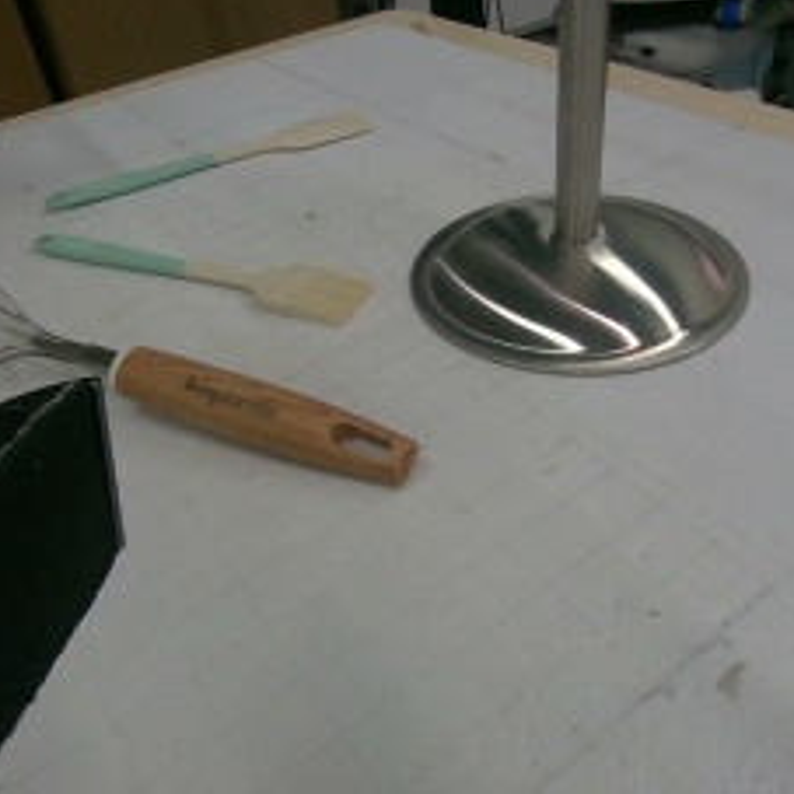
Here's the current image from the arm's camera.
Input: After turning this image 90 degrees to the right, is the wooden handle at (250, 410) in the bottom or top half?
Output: top
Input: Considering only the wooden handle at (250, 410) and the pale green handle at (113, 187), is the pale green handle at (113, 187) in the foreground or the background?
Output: the background
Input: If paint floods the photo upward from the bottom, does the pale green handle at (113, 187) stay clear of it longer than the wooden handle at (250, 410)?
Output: yes
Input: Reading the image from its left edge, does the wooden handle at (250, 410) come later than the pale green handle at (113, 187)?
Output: yes
